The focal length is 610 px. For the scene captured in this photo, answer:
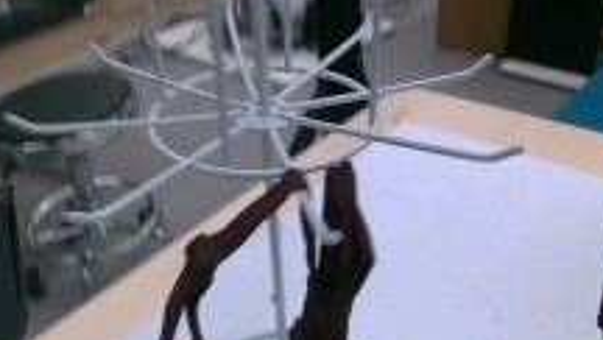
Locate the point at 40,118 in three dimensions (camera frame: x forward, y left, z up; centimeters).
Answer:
(114.6, 51.1, 10.1)

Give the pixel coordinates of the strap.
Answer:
[330, 313]

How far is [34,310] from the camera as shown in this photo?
4.460 feet

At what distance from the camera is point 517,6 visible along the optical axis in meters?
2.13

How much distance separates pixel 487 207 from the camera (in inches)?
20.94

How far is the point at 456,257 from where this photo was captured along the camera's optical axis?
480 mm

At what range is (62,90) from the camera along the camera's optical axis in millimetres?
1244

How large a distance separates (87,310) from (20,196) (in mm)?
1455

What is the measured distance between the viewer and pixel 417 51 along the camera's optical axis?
2459 millimetres

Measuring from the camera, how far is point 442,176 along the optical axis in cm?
57.3

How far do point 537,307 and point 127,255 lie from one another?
4.082 feet

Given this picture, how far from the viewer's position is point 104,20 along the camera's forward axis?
9.049 ft

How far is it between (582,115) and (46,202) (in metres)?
1.39

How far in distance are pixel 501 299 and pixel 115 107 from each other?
91.0cm

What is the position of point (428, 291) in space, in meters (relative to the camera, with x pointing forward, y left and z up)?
(0.451, -0.092, -0.089)

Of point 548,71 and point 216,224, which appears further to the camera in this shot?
point 548,71

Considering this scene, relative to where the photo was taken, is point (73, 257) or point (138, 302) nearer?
point (138, 302)

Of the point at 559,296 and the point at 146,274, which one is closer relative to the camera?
the point at 559,296
